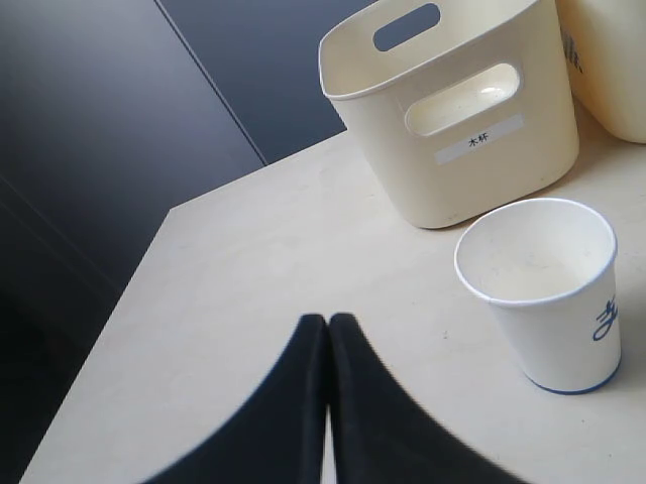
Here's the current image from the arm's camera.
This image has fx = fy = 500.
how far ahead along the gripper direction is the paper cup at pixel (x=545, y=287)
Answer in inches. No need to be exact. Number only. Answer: 7
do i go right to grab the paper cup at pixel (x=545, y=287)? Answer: Yes
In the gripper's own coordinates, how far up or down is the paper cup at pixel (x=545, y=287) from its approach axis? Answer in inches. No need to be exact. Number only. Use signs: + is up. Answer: -3
